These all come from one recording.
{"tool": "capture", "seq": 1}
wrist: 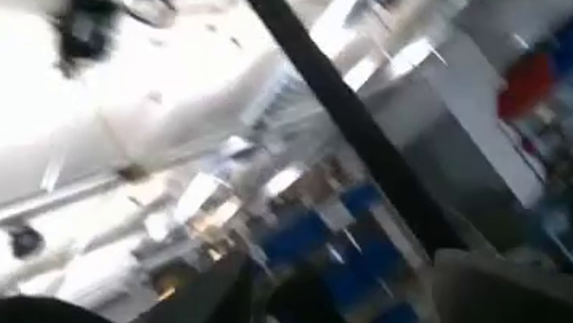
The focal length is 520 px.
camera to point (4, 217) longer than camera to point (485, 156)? no
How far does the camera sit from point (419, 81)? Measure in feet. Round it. The depth is 17 ft.
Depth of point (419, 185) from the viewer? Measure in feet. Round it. That's 2 ft.
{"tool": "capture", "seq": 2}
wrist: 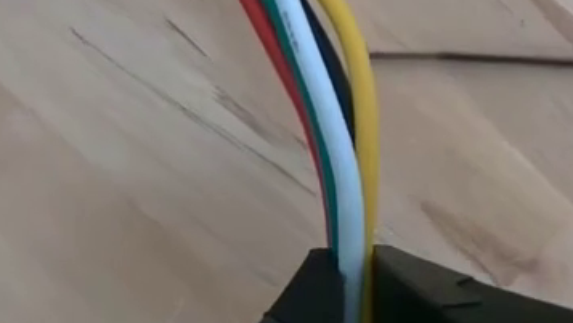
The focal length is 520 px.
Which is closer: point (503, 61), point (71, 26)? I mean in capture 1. The closer one is point (71, 26).
